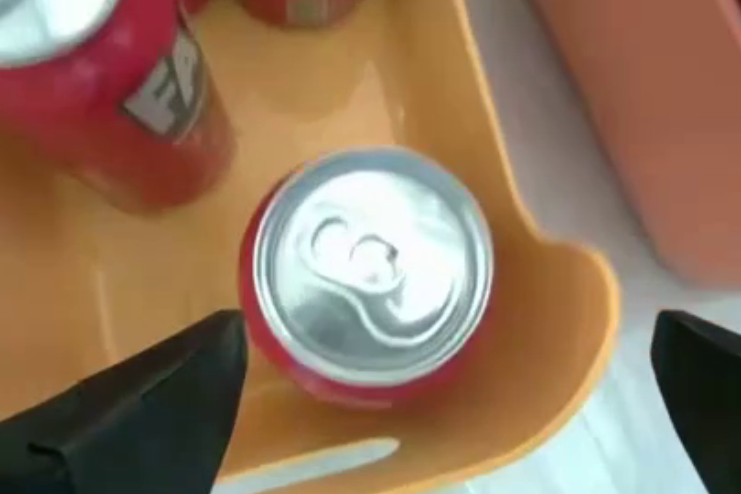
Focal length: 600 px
To face the red can at (370, 268) head-on, the hand should translate 19 mm left and 1 mm up.
Counting only the direction the gripper points, the red can at (370, 268) is ahead of the jaw tips by 33 mm.
